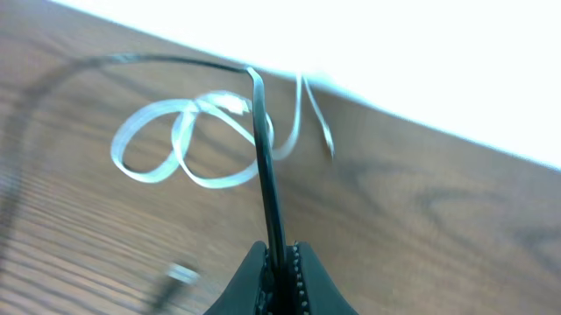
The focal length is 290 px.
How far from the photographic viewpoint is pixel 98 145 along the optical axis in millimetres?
280

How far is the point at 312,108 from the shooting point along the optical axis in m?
0.313

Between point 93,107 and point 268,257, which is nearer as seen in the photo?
point 268,257

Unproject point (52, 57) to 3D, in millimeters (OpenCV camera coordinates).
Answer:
(-258, -113, 316)

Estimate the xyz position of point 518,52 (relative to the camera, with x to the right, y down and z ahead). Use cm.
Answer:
(19.5, -8.7, 23.3)

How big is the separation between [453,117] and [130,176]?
34.5 cm

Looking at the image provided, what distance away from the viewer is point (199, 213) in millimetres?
261

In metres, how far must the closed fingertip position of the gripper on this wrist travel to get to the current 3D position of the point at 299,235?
0.170

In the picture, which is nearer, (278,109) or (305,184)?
(305,184)

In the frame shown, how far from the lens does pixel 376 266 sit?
0.255 meters

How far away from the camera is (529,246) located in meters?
0.271

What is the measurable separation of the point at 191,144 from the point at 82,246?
0.129 meters

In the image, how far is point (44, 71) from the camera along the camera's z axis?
1.011 ft

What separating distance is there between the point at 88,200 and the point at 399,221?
291 mm

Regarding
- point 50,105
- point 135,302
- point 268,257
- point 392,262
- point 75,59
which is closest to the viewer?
point 268,257

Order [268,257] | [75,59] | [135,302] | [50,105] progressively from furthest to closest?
[75,59] → [50,105] → [135,302] → [268,257]

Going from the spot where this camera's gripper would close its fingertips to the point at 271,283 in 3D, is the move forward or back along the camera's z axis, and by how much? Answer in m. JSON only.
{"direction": "back", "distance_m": 0.017}

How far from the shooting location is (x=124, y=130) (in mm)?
288

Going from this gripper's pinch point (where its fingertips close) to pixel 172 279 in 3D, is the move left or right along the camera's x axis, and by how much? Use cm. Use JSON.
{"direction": "left", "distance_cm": 9.2}

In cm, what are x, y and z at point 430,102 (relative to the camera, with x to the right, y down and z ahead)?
(16.5, -6.2, 31.5)

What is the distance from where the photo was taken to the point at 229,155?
11.24 inches

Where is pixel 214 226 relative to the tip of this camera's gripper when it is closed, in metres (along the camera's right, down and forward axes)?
(-0.061, 0.028, 0.163)

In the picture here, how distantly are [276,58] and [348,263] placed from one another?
9.27 inches

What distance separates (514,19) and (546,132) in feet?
0.485

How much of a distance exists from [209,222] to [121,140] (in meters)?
0.125

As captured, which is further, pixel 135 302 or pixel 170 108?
pixel 170 108

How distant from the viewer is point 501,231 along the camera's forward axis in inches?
10.79
